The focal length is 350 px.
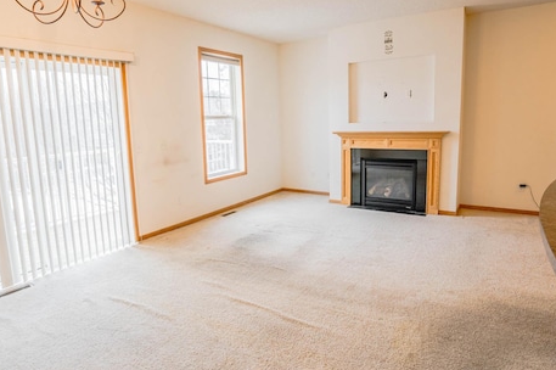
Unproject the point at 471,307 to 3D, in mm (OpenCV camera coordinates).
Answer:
(1322, 832, 2471)

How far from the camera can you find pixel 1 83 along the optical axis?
266cm

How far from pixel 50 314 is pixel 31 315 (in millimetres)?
133

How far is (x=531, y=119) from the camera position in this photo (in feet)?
14.5

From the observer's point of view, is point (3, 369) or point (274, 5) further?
point (274, 5)

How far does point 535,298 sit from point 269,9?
375 centimetres

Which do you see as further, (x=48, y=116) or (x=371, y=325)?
(x=48, y=116)

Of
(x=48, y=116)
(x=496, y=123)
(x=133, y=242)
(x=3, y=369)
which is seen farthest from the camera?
(x=496, y=123)

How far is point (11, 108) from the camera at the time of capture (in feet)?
8.95

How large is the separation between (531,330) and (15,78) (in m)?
4.10

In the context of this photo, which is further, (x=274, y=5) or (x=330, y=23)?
(x=330, y=23)

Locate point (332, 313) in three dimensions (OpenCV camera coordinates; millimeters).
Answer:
(368, 865, 2421)

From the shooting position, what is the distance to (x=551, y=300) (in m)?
2.53

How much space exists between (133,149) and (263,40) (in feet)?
9.98

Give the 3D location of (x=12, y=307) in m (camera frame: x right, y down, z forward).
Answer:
(-1.97, 0.90, 2.58)

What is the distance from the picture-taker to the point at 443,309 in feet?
8.02

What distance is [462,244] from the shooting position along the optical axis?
11.9 ft

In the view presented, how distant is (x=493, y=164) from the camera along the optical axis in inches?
186

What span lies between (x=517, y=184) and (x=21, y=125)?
5553mm

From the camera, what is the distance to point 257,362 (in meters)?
1.97

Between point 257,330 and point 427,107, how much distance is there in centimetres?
379

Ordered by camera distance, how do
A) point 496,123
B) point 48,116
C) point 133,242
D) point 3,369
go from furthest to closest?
point 496,123 → point 133,242 → point 48,116 → point 3,369

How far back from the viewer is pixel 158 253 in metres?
3.56
